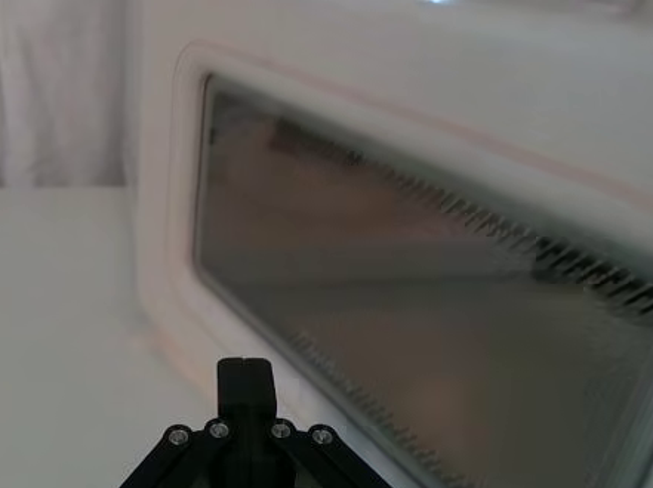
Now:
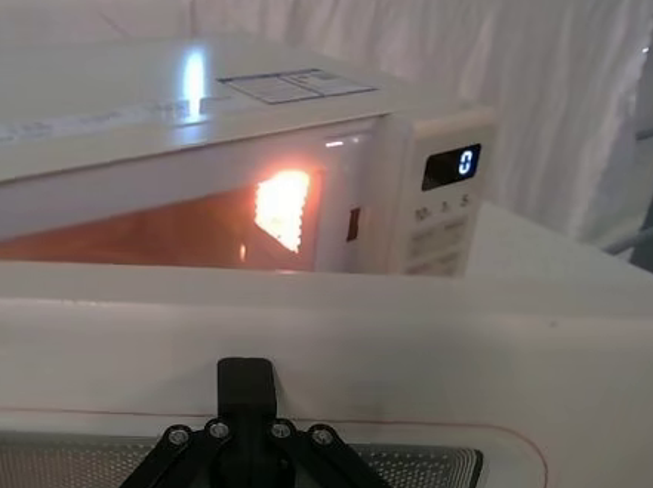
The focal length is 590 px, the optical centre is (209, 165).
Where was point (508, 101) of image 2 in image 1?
out of view
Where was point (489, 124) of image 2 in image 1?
out of view
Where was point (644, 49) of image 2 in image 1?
out of view
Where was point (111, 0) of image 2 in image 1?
out of view
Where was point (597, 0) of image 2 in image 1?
out of view
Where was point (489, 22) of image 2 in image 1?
out of view
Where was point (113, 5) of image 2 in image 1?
out of view
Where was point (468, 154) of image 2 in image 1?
out of view
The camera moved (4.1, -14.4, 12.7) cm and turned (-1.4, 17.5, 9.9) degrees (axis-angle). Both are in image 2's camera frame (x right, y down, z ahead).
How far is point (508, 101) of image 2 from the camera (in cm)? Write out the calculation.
In image 1: out of view, so can't triangulate
Estimated depth ≈ 95.1 cm
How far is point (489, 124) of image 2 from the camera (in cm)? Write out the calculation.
In image 1: out of view, so can't triangulate
Estimated depth ≈ 36.9 cm
